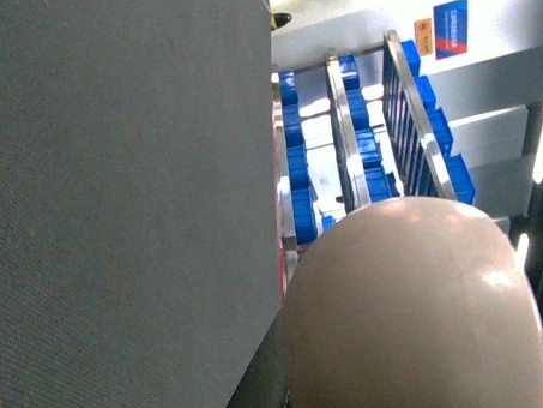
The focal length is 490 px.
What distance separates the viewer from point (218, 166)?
54.5cm

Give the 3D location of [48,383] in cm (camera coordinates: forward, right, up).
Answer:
(21.4, -9.9, -8.0)

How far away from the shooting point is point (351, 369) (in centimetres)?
6.8

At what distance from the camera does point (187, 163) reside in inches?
17.81

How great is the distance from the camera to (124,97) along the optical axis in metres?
0.357

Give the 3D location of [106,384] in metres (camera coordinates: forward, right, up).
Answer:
(0.254, -0.087, -0.096)

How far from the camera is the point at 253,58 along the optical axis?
0.893 meters

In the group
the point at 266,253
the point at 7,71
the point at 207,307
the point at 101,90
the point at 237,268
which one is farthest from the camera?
the point at 266,253

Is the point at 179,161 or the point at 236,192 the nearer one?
the point at 179,161

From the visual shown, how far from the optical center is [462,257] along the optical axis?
69mm

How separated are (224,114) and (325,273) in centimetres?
56.8

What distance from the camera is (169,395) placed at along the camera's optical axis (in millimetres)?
314

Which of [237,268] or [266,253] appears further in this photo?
[266,253]

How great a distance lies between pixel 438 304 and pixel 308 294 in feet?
0.067

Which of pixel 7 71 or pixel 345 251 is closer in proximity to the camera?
pixel 345 251

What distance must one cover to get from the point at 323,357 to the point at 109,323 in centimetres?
22.6

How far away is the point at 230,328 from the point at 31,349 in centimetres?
26.1

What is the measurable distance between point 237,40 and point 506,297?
794mm

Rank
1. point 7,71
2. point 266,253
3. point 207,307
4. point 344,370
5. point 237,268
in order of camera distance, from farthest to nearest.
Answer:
1. point 266,253
2. point 237,268
3. point 207,307
4. point 7,71
5. point 344,370

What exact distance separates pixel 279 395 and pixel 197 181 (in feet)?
1.293

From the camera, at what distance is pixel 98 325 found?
0.260 metres

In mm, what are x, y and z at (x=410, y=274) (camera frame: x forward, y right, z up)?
(68, 20, -10)

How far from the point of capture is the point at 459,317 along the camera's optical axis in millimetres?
65
